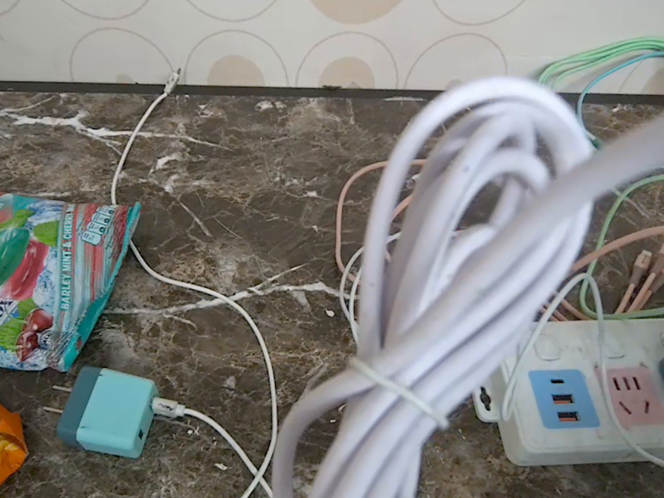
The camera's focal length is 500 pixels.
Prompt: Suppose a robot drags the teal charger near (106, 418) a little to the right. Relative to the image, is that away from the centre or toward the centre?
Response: Toward the centre

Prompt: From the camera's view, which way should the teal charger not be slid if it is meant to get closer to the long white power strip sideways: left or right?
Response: Left

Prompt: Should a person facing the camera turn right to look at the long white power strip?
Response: No

